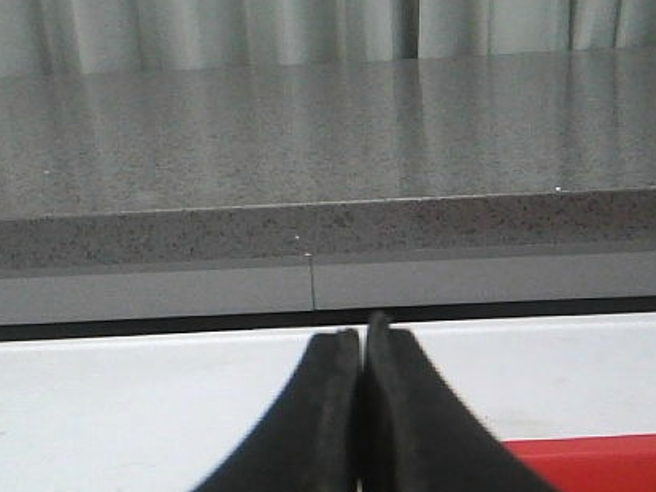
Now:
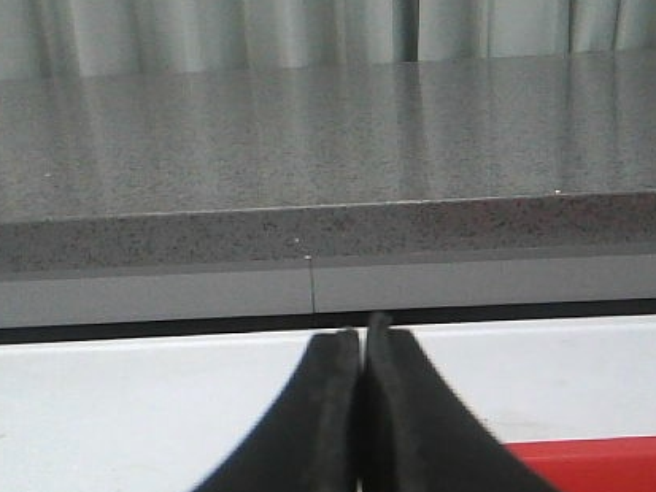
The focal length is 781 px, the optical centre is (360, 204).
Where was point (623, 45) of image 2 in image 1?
[623, 43]
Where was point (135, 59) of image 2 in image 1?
[135, 56]
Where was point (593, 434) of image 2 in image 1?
[593, 431]
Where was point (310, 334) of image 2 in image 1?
[310, 332]
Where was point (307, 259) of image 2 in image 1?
[307, 256]
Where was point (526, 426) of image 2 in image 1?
[527, 424]
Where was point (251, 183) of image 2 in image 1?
[251, 180]
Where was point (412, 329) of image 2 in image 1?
[412, 327]
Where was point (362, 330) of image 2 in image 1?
[363, 329]
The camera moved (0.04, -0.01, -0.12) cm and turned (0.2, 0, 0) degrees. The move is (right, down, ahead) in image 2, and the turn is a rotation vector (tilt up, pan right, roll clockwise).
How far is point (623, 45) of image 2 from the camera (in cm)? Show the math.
In image 1: (623, 43)
Lens distortion: small
Corrected for the turn = (623, 43) rotated by (-0.2, 0, 0) degrees = (623, 46)
Shift in y = 46 - 45 = 1 px, too small to triangulate
Depth ≈ 117.9 cm
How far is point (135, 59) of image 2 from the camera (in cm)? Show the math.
In image 1: (135, 56)
Lens distortion: small
Corrected for the turn = (135, 56) rotated by (-0.2, 0, 0) degrees = (135, 59)
Shift in x = 135 - 135 = 0 px, too small to triangulate
Depth ≈ 114.6 cm
